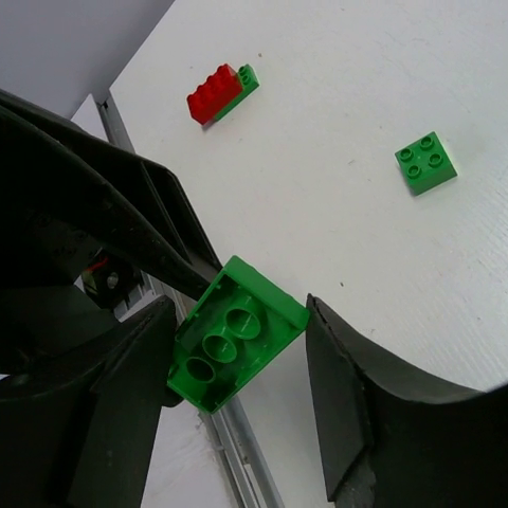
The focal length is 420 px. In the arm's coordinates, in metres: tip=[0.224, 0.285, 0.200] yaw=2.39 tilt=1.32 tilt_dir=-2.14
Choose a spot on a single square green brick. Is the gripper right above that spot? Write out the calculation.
Single square green brick: at (424, 162)
Going straight down, the gripper lands at: (239, 306)
Gap right in the picture ~ 0.040 m
Gap up in the picture ~ 0.137 m
Picture right, in the arm's axes = (cos(yaw), sin(yaw)) = (cos(2.39), sin(2.39)) = (-0.731, 0.683)
Picture up, in the arm's axes = (-sin(yaw), cos(yaw)) = (-0.683, -0.731)
Move = gap right * picture right + gap up * picture up = 0.040 * (-0.731, 0.683) + 0.137 * (-0.683, -0.731) = (-0.123, -0.073) m
Goal = tip + move = (0.224, 0.285) + (-0.123, -0.073) = (0.101, 0.212) m
Distance to move = sqrt((-0.123)**2 + (-0.073)**2) = 0.143 m
Lined up (within 0.02 m)? 0.143 >= 0.02, so no
